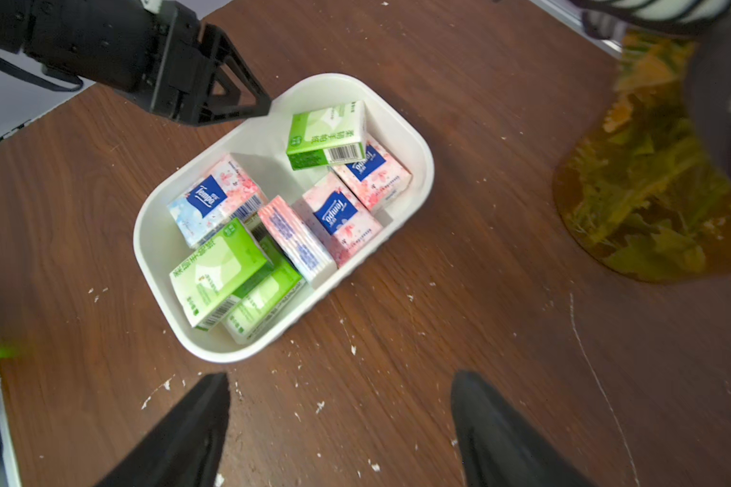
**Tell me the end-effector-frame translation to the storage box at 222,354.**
Left 8.0 cm, down 10.3 cm, forward 10.1 cm

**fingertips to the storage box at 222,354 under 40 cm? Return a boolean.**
True

